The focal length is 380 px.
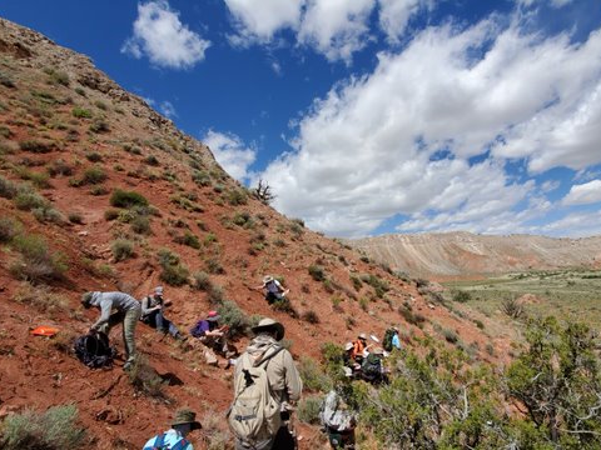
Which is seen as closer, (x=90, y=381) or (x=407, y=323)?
(x=90, y=381)

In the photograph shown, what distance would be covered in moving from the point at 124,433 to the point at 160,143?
67.7 feet

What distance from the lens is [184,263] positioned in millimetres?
12361

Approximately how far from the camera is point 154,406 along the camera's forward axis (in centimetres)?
585

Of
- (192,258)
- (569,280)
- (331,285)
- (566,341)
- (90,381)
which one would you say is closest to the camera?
(566,341)

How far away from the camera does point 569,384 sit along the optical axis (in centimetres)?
380

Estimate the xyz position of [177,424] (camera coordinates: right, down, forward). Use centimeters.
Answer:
(-143, 234, 461)

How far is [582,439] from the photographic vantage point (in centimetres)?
349

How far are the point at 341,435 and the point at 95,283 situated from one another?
6647 mm

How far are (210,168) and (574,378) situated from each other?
77.9 feet

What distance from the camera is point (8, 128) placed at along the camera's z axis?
641 inches

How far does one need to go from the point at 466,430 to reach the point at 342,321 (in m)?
9.89

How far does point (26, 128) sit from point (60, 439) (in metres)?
17.0

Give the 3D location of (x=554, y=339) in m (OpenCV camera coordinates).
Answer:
(3.06, 1.38, 4.41)

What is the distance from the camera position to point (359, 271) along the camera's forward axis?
19.8 m

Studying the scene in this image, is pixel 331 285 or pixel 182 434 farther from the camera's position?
pixel 331 285

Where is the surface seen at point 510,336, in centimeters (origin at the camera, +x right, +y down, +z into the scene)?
(1103, 589, 1935)

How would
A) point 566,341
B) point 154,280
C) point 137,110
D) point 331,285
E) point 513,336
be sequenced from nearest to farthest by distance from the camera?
point 566,341
point 154,280
point 331,285
point 513,336
point 137,110

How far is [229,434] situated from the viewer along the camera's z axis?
5653mm

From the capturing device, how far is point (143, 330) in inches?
322

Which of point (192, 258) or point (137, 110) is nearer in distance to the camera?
point (192, 258)

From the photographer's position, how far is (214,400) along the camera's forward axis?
689 centimetres

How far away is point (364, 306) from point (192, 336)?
8.15 meters
